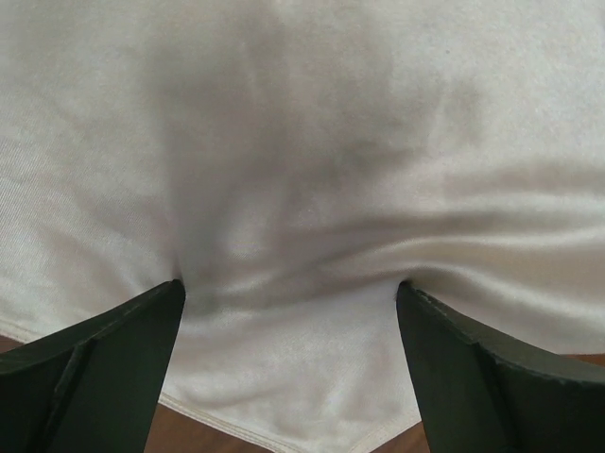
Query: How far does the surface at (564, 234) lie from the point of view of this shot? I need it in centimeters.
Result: 13.5 cm
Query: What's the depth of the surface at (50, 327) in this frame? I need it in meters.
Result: 0.163 m
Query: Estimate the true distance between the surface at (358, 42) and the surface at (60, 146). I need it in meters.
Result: 0.101 m
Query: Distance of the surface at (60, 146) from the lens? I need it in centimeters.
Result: 12.1 cm
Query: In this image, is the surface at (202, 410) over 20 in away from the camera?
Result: No
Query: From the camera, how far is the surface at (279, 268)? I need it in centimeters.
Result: 14.4 cm
